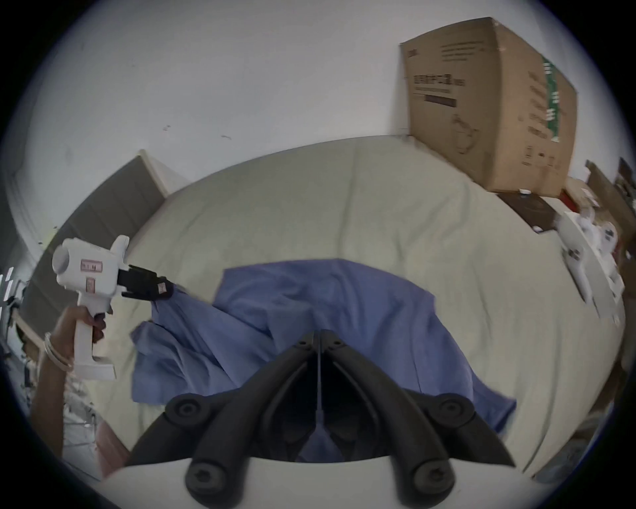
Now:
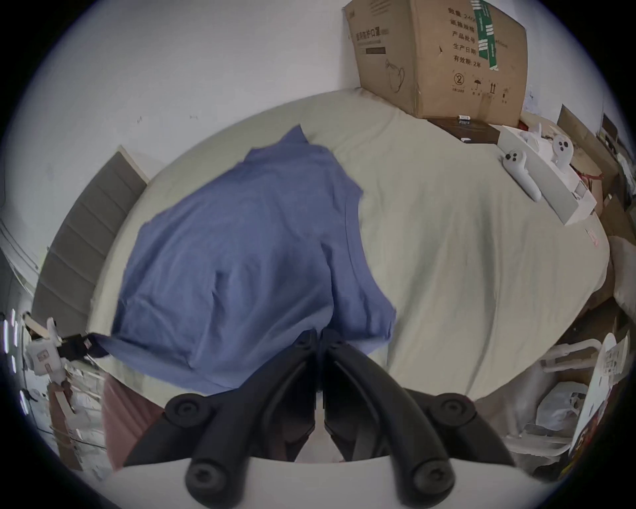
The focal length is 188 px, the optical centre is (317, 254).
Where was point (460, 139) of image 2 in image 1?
[533, 228]
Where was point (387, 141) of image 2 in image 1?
[474, 227]
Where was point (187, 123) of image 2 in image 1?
[219, 143]
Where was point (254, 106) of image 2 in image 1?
[296, 139]
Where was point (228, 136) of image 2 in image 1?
[265, 169]
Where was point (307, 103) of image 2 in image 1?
[359, 148]
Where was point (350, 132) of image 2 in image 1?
[430, 205]
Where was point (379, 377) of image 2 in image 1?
on the gripper
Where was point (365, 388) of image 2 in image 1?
on the gripper
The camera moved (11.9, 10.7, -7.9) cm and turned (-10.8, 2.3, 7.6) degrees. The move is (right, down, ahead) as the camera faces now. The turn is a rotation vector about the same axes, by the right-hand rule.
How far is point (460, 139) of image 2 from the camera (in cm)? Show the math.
Same point in image 1: (533, 228)
Lens distortion: too large to triangulate
Estimated depth ≈ 30.5 cm
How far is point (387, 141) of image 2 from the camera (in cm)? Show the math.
Same point in image 1: (474, 227)
Lens distortion: too large to triangulate
Estimated depth ≈ 34.2 cm
